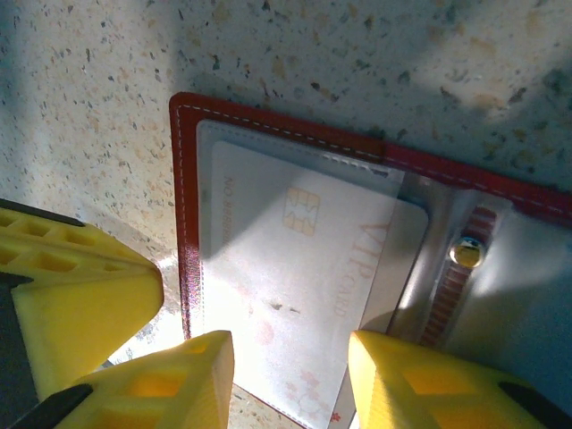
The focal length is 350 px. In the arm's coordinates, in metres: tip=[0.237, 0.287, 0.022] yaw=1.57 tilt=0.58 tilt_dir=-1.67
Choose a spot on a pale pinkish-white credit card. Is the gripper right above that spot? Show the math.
Pale pinkish-white credit card: at (304, 268)
Spot straight below the gripper: (307, 331)
Error right in the picture ≈ 0.000 m
Error up in the picture ≈ 0.021 m
Picture right, in the arm's axes = (cos(yaw), sin(yaw)) = (cos(1.57), sin(1.57)) = (0.001, 1.000)
Picture up, in the arm's axes = (-sin(yaw), cos(yaw)) = (-1.000, 0.001)
Move = error right × picture right + error up × picture up = 0.000 × (0.001, 1.000) + 0.021 × (-1.000, 0.001) = (-0.021, 0.000) m
Goal = tip + move = (0.237, 0.287) + (-0.021, 0.000) = (0.216, 0.287) m
Distance to move = √((-0.021)² + 0.000²) = 0.021 m
Lined up (within 0.02 m)? 0.021 ≥ 0.02, so no
